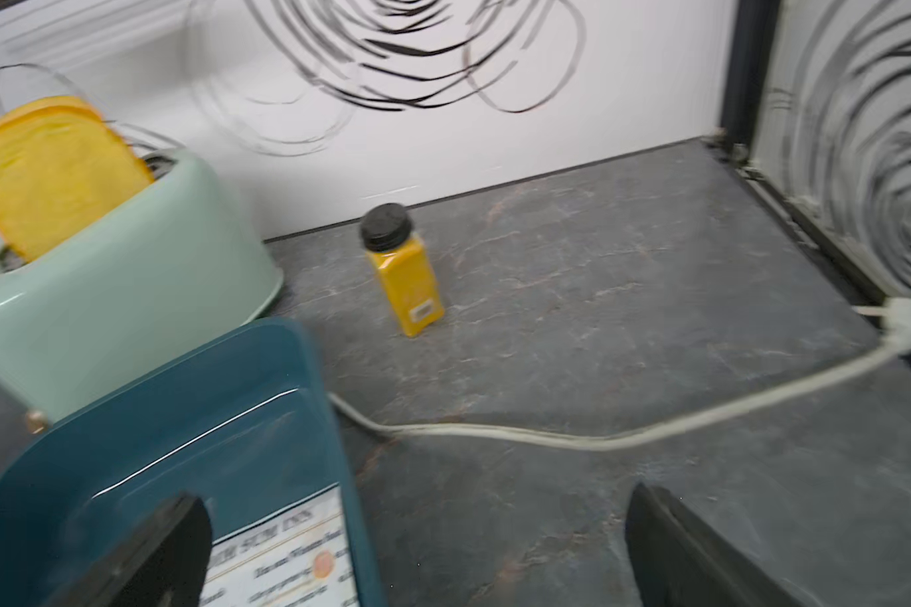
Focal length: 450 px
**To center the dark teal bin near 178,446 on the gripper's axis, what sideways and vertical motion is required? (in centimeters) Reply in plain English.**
To center the dark teal bin near 178,446 on the tool axis, the gripper moves 20.2 centimetres left and 21.0 centimetres down.

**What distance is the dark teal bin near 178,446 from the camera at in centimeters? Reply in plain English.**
From the lens, the dark teal bin near 178,446 is about 37.1 centimetres away.

